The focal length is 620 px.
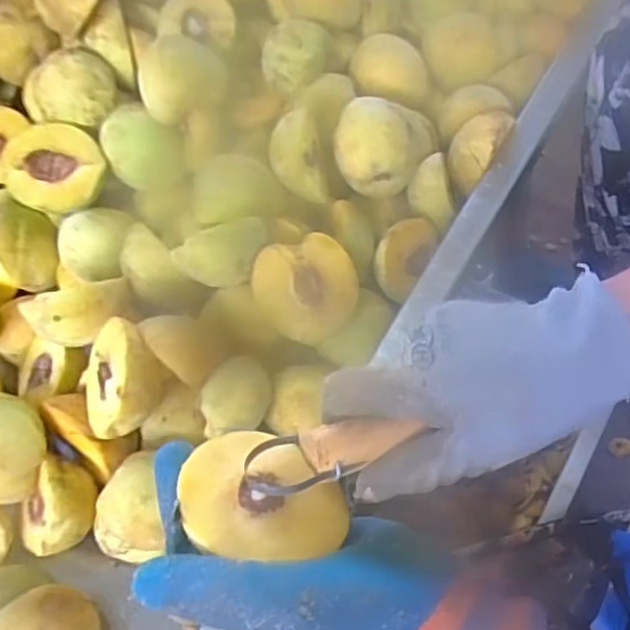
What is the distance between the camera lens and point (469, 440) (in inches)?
9.98

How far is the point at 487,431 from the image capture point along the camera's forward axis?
253 millimetres

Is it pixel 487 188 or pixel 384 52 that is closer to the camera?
pixel 487 188

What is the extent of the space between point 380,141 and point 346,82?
81mm

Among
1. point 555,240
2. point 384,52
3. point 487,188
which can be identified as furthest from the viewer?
point 555,240

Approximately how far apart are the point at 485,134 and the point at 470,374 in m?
0.285

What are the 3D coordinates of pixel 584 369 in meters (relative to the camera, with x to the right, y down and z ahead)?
(0.118, 0.023, 0.249)

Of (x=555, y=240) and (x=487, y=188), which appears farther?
(x=555, y=240)

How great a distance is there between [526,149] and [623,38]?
0.381 feet

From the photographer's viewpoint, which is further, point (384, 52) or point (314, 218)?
point (384, 52)

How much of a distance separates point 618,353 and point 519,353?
0.043 m

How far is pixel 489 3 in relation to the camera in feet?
1.986

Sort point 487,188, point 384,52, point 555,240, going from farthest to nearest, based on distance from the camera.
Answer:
point 555,240
point 384,52
point 487,188

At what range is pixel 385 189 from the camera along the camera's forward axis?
0.493 meters

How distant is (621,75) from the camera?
1.558 feet

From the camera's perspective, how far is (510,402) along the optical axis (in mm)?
252

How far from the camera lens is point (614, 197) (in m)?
0.542

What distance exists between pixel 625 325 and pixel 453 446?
9.2 cm

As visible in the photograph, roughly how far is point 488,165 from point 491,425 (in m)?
0.283

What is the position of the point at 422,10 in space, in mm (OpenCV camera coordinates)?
(110, -277, 610)

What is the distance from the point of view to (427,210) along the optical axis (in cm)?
48.6

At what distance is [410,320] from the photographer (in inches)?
16.92

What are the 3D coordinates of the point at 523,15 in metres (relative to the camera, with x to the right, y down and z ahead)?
(0.210, -0.289, 0.619)
